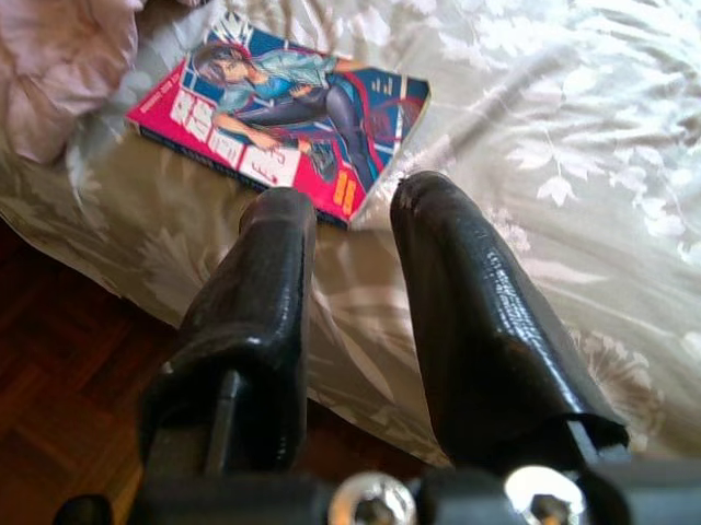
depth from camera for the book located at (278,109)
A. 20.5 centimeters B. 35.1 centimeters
B
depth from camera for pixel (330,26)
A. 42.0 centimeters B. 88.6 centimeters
A
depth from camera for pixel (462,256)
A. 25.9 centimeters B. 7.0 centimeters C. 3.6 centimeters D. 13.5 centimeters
B
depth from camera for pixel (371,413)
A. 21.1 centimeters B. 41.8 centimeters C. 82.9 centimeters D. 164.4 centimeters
B
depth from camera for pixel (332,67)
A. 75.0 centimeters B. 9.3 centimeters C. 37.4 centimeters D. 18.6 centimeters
C
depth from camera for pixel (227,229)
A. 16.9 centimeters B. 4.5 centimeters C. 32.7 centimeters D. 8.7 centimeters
C
